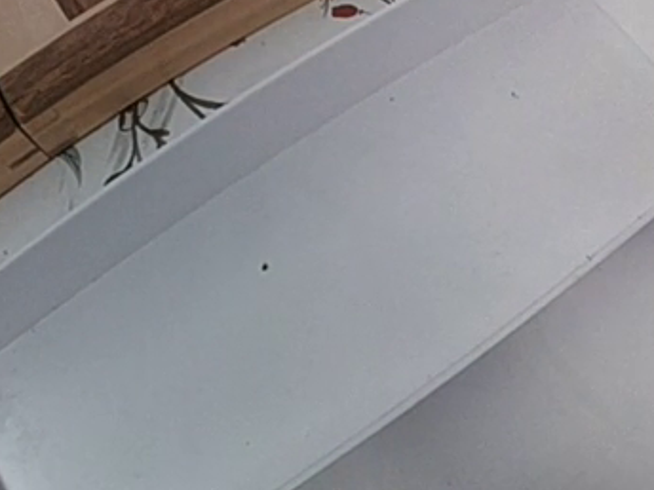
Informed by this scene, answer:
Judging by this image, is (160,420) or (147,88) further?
(147,88)

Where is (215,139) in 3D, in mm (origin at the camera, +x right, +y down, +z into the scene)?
(-27, -26, 156)

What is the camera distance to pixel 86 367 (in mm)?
167

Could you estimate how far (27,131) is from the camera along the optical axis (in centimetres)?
17.0

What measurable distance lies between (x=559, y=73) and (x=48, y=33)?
0.15 m

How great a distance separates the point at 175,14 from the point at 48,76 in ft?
0.13

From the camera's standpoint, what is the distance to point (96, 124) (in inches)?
7.35

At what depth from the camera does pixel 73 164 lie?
18.8 cm

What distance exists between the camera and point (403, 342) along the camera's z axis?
0.546 feet

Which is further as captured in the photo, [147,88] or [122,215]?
[147,88]

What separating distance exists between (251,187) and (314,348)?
0.05 meters

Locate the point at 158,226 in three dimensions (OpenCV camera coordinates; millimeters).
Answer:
(-46, -5, 173)

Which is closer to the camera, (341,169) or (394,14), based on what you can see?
(394,14)

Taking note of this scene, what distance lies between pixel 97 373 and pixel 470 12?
14.8 cm

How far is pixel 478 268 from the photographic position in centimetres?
17.2

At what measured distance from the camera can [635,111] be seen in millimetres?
185

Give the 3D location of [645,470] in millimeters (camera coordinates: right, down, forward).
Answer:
(87, 59, 154)

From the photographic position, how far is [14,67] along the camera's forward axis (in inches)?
6.67

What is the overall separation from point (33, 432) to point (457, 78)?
160 mm

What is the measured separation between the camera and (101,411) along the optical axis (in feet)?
0.54

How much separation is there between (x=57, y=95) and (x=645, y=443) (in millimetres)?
187
